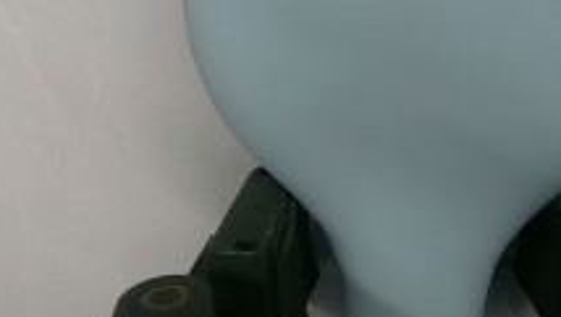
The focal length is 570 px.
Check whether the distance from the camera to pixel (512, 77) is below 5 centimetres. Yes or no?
no

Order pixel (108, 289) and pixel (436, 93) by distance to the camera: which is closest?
pixel (436, 93)

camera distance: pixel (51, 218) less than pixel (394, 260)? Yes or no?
no

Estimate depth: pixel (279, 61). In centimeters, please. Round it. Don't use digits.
eight centimetres

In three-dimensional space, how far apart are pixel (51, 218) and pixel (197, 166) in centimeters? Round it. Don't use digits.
three centimetres

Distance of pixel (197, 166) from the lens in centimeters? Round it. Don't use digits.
twelve centimetres

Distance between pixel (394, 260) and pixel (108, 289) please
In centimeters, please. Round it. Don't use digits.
six centimetres

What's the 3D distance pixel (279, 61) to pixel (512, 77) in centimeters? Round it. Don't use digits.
three centimetres

